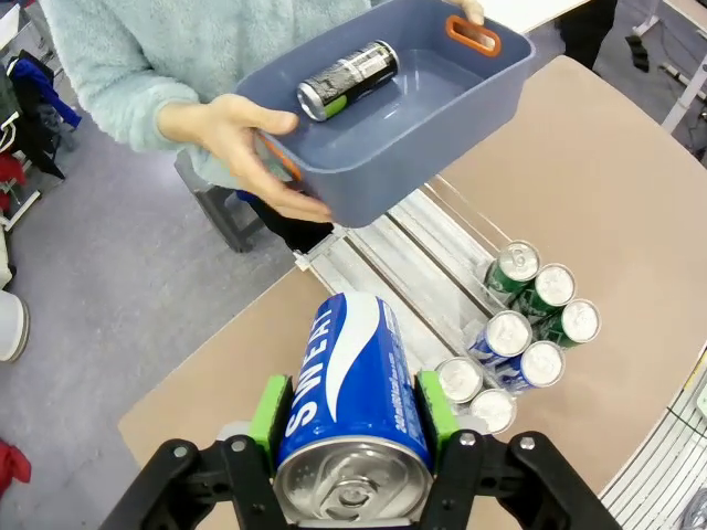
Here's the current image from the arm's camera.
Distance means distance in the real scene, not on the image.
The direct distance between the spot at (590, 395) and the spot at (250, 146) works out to 56.5 centimeters.
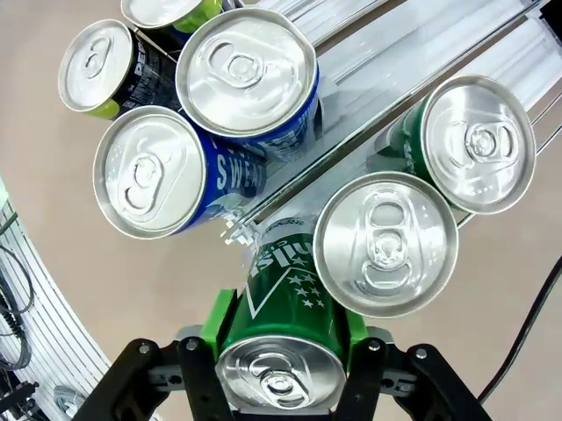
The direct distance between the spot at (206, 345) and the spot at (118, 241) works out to 21.7 centimeters.
